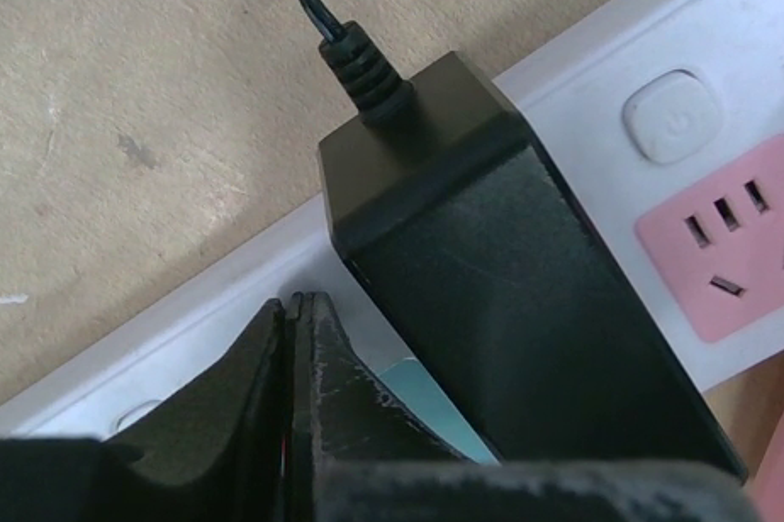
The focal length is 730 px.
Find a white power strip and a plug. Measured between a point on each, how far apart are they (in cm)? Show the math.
White power strip: at (747, 66), depth: about 13.0 cm
Plug: at (477, 258), depth: about 9.2 cm
Gap in the image plane: about 6.4 cm
Depth gap = 13.0 - 9.2 = 3.8 cm
Straight-line distance = sqrt(gap in the image plane^2 + depth gap^2) = sqrt(6.4^2 + 3.8^2) = 7.4 cm
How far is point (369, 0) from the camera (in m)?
0.16
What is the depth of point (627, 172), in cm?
13.7
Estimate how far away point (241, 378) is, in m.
0.10
